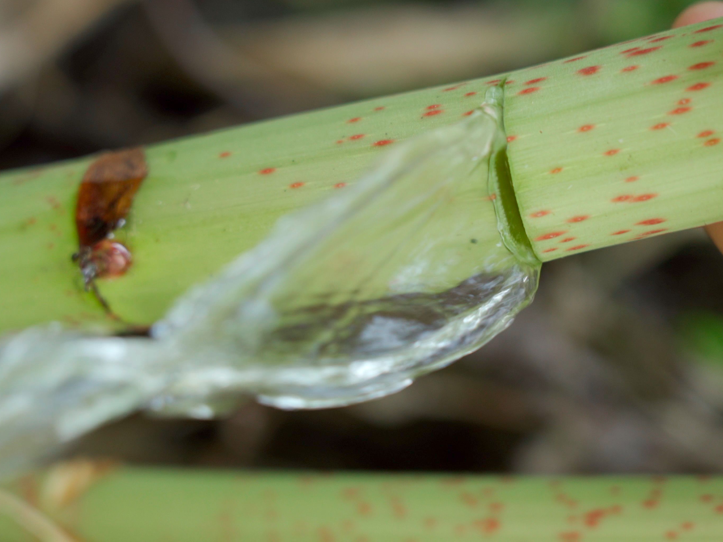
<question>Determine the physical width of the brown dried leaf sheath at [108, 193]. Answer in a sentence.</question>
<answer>I'd estimate 0.006m.</answer>
